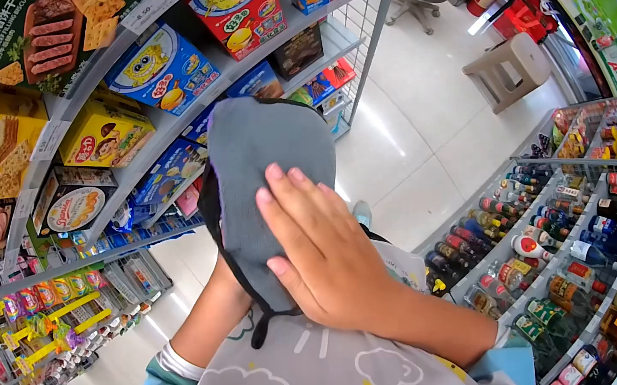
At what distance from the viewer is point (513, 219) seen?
1170 mm

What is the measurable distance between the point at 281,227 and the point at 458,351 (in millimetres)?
259

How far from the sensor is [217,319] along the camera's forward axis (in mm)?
258

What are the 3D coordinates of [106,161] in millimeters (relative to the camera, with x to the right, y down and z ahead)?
(-297, -55, 302)

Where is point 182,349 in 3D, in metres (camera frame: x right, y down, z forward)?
(-0.164, 0.202, 0.267)

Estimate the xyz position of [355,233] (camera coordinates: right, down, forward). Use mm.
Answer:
(44, 37, 238)

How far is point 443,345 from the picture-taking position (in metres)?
0.230

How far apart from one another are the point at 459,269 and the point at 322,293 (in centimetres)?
119.5

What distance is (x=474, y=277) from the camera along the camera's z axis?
3.118 feet

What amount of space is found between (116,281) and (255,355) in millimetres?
1417

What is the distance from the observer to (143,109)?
0.356 meters

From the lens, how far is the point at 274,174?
20.8 cm

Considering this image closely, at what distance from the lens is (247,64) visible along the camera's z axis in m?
0.345

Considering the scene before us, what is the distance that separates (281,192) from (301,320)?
15.9 cm

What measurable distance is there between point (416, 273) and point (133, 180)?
547 millimetres

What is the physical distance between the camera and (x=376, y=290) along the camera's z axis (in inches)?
8.82

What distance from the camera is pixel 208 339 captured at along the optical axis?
257mm

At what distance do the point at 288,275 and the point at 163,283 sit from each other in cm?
157.7
